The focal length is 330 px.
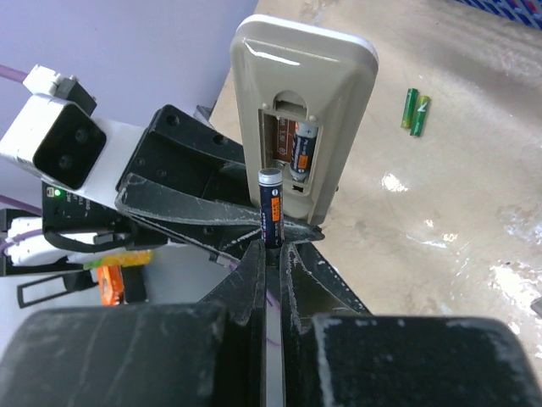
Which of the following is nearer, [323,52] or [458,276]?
[323,52]

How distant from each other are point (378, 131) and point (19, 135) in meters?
0.352

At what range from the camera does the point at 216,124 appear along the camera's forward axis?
65.7 cm

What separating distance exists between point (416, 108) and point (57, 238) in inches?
14.66

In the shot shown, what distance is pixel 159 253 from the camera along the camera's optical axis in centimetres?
79.6

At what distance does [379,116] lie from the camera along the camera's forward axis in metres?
0.403

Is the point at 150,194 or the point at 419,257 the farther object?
the point at 419,257

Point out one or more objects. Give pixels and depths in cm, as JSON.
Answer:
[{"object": "remote", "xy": [305, 85], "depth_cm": 10.3}]

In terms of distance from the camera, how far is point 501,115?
31.2cm

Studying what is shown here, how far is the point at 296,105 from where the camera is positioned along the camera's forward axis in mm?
117

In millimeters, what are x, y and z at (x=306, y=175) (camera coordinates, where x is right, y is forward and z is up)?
(13, 154, 15)

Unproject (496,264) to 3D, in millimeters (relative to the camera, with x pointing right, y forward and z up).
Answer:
(209, 314, -53)

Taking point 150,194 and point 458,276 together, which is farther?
point 458,276

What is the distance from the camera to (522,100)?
301mm

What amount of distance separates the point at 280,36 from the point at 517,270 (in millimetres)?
318

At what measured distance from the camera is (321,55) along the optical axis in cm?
9.6

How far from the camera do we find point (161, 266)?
0.792 meters

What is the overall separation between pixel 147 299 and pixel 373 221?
64.9 cm
